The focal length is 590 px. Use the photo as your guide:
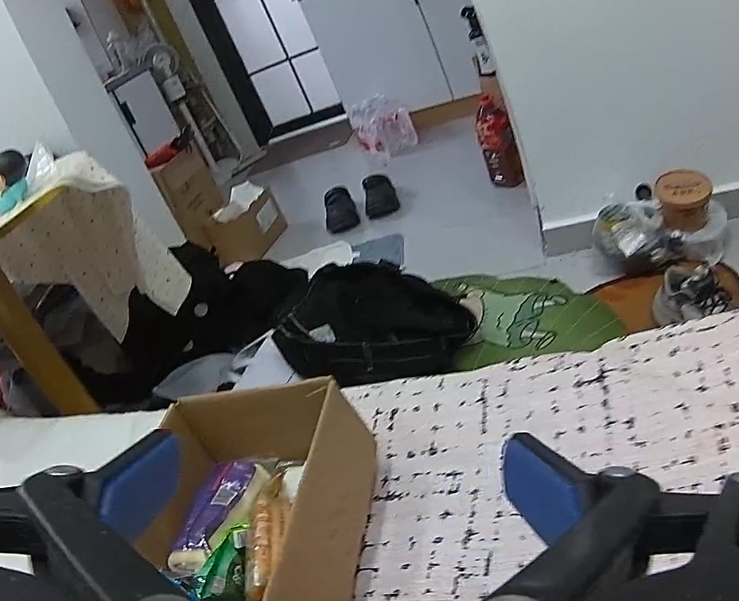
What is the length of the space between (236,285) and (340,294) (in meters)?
0.494

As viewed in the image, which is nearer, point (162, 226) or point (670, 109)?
point (670, 109)

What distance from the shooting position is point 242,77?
3.106 metres

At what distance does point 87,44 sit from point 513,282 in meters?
2.469

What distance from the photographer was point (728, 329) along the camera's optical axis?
0.417 m

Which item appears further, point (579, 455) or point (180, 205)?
point (180, 205)

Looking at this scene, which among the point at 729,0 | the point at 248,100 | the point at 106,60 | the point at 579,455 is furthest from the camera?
the point at 248,100

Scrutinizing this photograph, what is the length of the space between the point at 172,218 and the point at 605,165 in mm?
1340

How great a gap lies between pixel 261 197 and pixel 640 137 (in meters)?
1.294

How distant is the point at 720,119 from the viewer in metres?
1.164

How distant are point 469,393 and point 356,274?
0.794m

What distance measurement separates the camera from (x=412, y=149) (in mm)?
2373

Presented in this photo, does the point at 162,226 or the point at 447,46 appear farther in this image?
the point at 447,46

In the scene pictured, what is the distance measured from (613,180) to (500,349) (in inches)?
20.09

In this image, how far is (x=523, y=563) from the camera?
0.350m

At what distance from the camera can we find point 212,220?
2.008 m

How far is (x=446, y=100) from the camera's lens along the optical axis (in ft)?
8.092

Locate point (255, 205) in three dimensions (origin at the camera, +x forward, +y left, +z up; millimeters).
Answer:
(2030, 394, 330)

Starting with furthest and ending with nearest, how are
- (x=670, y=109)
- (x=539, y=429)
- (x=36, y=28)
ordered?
(x=36, y=28), (x=670, y=109), (x=539, y=429)

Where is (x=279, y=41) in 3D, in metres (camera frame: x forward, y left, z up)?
(2.954, 0.470, 1.385)

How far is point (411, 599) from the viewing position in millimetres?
360

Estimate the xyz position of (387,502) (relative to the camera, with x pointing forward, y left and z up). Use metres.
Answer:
(0.442, -0.015, -0.156)

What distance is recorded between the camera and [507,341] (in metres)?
1.243
